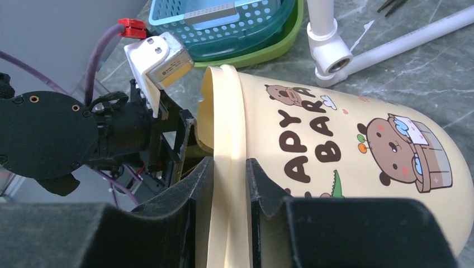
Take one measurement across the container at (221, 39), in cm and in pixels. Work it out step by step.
Actual span ≈ 20.2 cm
Edge pixels: (157, 30), (281, 30)
Span in pixels = 281 - 157 = 124 px
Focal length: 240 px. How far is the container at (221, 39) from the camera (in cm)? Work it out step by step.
Distance from the camera = focal length × actual span / span in pixels = 240 × 20.2 / 124 = 39.1 cm
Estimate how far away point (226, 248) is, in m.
0.137
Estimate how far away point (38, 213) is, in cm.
3.3
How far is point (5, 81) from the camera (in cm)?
20.0
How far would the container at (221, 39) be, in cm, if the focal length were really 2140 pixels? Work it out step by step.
Distance from the camera = focal length × actual span / span in pixels = 2140 × 20.2 / 124 = 348.6 cm
